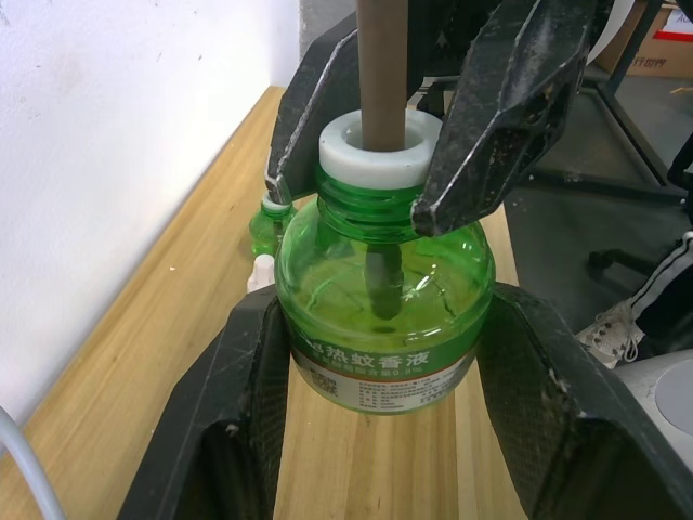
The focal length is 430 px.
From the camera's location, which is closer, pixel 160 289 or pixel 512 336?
pixel 512 336

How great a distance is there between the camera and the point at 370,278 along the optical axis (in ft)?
0.229

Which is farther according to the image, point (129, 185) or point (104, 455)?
point (129, 185)

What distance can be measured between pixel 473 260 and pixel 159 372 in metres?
0.243

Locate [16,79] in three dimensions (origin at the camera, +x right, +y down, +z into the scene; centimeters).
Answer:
(-16.1, -8.6, 20.6)

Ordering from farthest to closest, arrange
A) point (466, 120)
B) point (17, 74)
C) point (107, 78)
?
point (107, 78) → point (17, 74) → point (466, 120)

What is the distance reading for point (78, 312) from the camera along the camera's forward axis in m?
0.270

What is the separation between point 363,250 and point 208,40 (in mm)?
407

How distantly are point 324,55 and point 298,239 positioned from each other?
3.3cm

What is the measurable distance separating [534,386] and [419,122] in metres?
0.044

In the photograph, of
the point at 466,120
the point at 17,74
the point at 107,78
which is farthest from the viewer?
the point at 107,78

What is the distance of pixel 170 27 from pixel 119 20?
6.7 cm

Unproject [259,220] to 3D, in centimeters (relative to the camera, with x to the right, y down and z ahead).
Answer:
(-6.3, -2.7, 30.8)

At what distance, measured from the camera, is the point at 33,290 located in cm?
23.2

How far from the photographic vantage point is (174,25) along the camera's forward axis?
0.338 meters

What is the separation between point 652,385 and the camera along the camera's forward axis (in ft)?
0.978

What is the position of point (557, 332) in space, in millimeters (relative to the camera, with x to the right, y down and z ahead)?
(33, 12, 68)

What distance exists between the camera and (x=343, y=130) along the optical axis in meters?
0.066

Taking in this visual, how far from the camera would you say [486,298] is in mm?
76

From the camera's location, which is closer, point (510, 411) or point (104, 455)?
point (510, 411)

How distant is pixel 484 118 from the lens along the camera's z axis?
0.062 m

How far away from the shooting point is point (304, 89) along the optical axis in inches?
2.88

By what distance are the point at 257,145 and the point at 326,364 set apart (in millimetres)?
430
